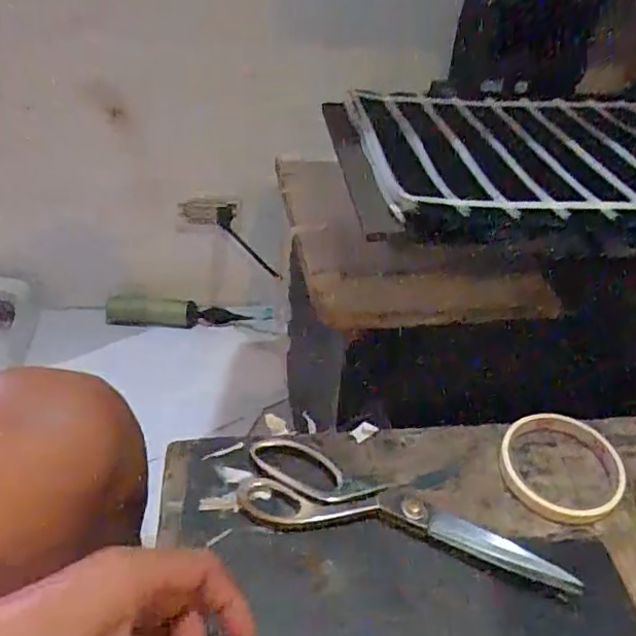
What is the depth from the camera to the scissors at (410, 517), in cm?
43.1
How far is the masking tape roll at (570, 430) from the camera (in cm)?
46.2
